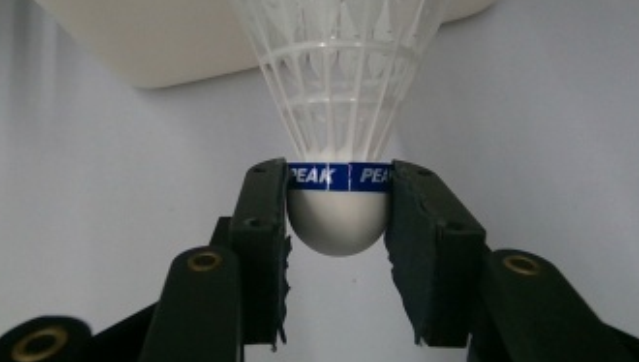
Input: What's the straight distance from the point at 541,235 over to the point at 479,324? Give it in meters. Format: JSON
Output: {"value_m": 0.164}
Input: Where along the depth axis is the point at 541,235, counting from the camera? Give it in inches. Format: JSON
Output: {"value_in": 8.5}
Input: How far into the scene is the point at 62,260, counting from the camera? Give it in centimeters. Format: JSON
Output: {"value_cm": 21.8}
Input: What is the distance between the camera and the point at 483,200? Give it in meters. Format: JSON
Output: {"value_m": 0.223}
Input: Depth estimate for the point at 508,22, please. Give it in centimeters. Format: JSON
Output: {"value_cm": 25.8}
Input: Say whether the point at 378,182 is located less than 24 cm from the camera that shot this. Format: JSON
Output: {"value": true}
